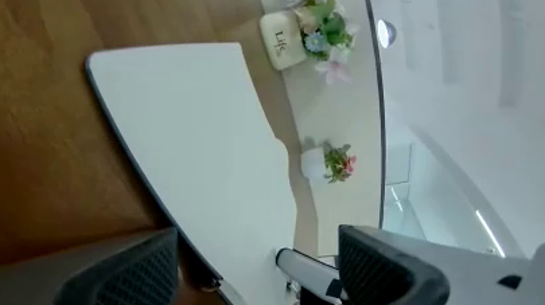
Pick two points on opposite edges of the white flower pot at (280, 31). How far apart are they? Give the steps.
Physical span ~ 11.9 cm
Edge pixels: (274, 12), (290, 66)
Span in the image = sqrt((290 - 274)**2 + (66 - 12)**2) = 56 px
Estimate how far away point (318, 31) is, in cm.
34.2
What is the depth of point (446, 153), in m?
1.870
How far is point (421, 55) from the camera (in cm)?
353.0
